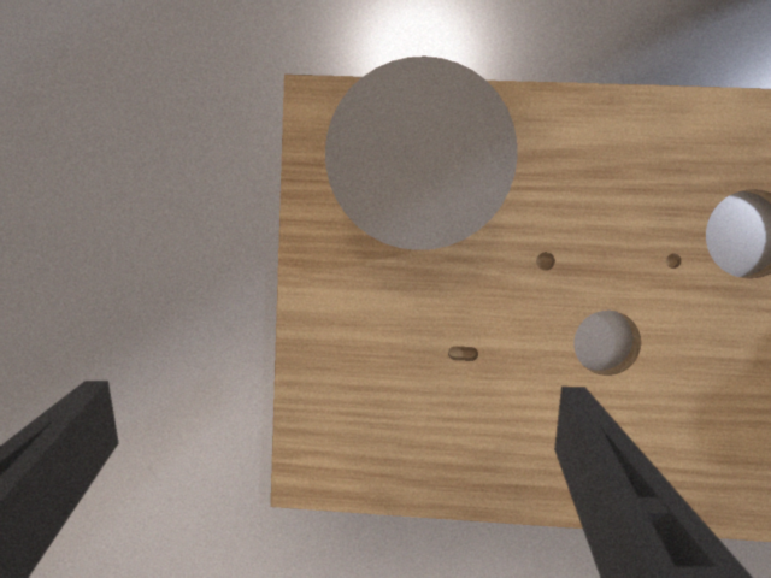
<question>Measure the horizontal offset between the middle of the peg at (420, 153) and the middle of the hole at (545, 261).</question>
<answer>51 mm</answer>
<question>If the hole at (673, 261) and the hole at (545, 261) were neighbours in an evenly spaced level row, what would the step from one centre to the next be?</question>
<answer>42 mm</answer>
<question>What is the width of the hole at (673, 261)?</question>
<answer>5 mm</answer>
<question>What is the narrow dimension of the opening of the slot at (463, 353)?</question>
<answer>5 mm</answer>
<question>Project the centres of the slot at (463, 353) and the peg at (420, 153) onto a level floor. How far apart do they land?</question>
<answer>63 mm</answer>
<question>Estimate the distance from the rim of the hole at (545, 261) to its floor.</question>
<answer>6 mm</answer>
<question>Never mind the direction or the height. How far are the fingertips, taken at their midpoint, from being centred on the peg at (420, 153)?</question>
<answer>52 mm</answer>
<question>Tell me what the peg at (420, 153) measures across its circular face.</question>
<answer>50 mm</answer>
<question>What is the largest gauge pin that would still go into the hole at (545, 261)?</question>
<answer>6 mm</answer>
